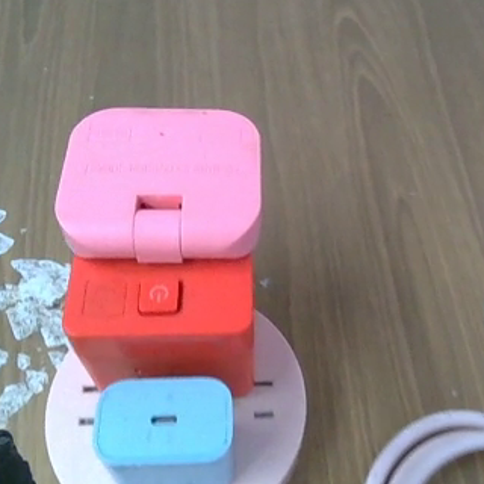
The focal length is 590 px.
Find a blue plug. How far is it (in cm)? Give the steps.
Pixel: (165, 440)
Edge pixels: (94, 443), (233, 439)
Size in the image = sqrt((233 - 94)^2 + (443 - 439)^2) = 139 px
True size ≈ 4.2 cm
Depth = focal length * true size / size in the image = 590 * 4.2 / 139 = 17.8 cm
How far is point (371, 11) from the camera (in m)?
0.412
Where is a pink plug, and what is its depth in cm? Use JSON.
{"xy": [161, 183], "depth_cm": 19.2}
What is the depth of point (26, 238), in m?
0.296
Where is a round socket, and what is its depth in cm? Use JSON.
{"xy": [276, 395], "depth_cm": 23.5}
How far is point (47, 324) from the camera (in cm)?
27.3
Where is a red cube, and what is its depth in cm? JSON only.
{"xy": [161, 319], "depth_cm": 18.4}
